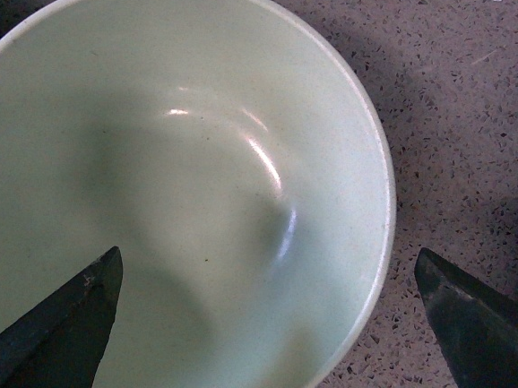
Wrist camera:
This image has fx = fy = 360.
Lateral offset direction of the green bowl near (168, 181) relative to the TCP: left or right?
The green bowl near (168, 181) lies to the gripper's left.

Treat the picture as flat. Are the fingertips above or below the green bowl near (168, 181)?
In the picture, the fingertips are below the green bowl near (168, 181).

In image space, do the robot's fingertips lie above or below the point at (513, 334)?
In the shot, the robot's fingertips are above the point at (513, 334).

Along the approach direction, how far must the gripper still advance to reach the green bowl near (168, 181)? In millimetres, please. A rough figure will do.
Along where the gripper points, the separation between its tips and the green bowl near (168, 181) is 58 millimeters.

